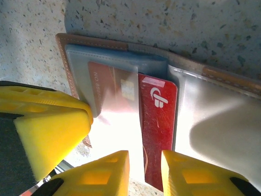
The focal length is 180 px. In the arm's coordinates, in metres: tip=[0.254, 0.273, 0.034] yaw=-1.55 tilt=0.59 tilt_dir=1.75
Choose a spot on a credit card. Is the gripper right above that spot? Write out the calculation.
Credit card: pixel (158, 113)
Where the gripper would land: (156, 144)
Gap right in the picture ≈ 0.000 m
Gap up in the picture ≈ 0.022 m
Picture right, in the arm's axes = (cos(yaw), sin(yaw)) = (cos(-1.55), sin(-1.55)) = (0.021, -1.000)
Picture up, in the arm's axes = (-sin(yaw), cos(yaw)) = (1.000, 0.021)
Move = gap right · picture right + gap up · picture up = 0.000 · (0.021, -1.000) + 0.022 · (1.000, 0.021) = (0.022, 0.000) m
New position = tip + move = (0.254, 0.273) + (0.022, 0.000) = (0.276, 0.273) m
Length of the move = √(0.022² + 0.000²) = 0.022 m
Lined up (within 0.02 m)? 0.022 ≥ 0.02, so no
